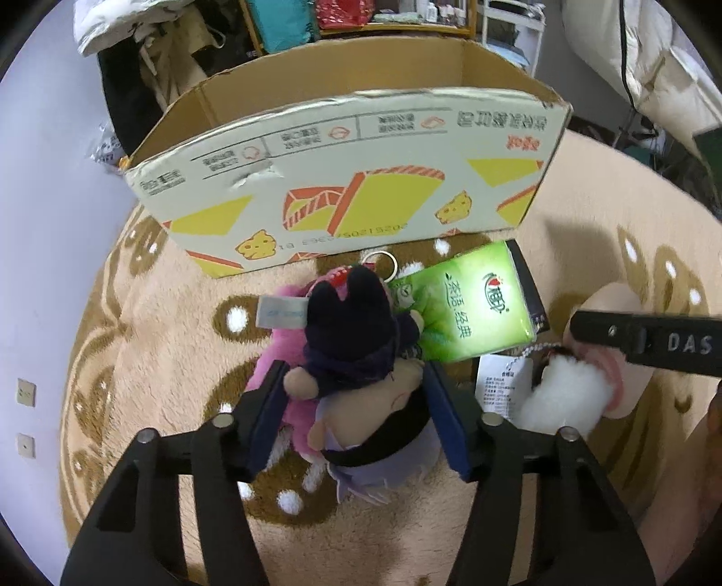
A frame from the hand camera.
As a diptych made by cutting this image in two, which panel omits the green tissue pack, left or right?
left
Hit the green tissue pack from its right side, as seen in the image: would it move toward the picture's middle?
yes
